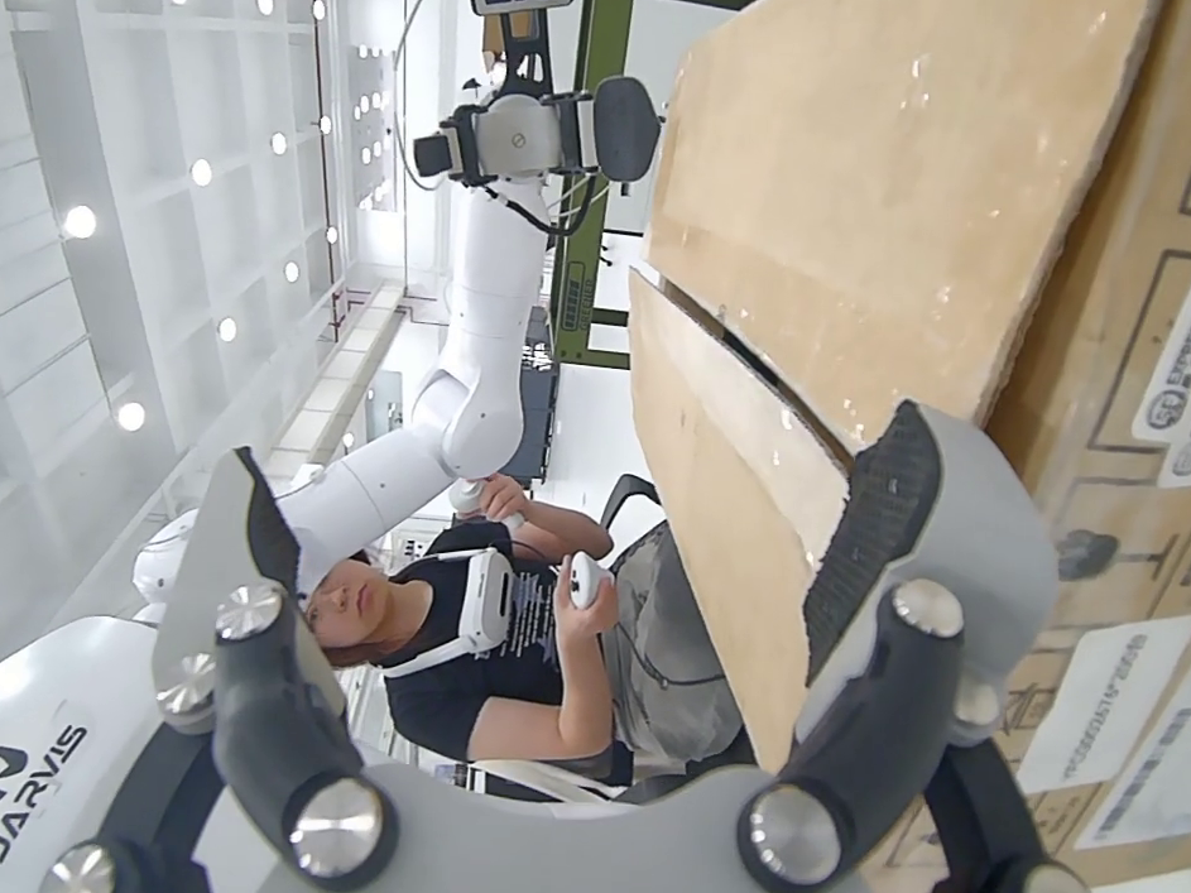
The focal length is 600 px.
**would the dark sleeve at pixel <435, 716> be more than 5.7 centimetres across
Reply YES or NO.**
YES

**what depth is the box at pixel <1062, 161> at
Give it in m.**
It's about 0.079 metres away.

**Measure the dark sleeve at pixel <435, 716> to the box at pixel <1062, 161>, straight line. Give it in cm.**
It comes to 96.9 centimetres.

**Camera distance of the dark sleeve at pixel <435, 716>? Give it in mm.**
Depth: 871 millimetres.

